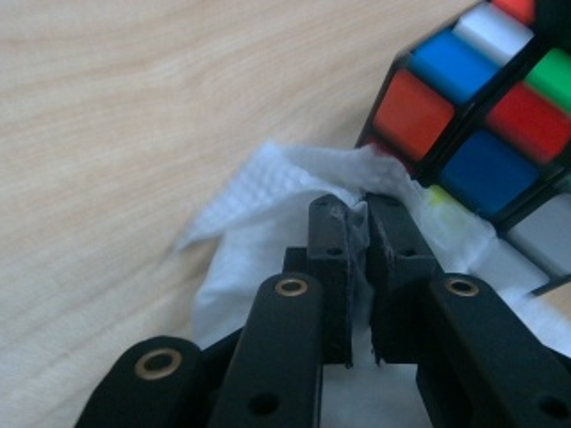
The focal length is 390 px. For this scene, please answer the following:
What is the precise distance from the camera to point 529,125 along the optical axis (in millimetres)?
79

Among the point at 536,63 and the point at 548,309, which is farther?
the point at 548,309

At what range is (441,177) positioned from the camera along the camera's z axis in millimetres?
91

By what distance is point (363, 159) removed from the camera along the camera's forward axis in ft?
0.309

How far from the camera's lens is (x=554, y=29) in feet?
0.259

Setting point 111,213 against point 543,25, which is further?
point 111,213

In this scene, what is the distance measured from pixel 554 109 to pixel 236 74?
10.4 centimetres

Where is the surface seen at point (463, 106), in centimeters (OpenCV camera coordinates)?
(3.8, -2.3, 8.0)

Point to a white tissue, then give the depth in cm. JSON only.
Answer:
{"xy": [252, 225], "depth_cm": 9.9}

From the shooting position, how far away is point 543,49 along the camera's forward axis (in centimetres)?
8.3

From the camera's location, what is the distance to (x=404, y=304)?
7.3cm

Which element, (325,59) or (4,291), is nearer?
(4,291)

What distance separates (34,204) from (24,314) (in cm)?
3.0

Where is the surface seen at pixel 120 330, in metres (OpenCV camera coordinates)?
(-0.039, 0.028, 0.095)

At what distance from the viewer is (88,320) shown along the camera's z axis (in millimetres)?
96

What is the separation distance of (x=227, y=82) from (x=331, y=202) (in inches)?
2.89

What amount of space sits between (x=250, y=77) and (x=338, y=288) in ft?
0.323

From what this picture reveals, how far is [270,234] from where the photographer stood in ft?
0.320
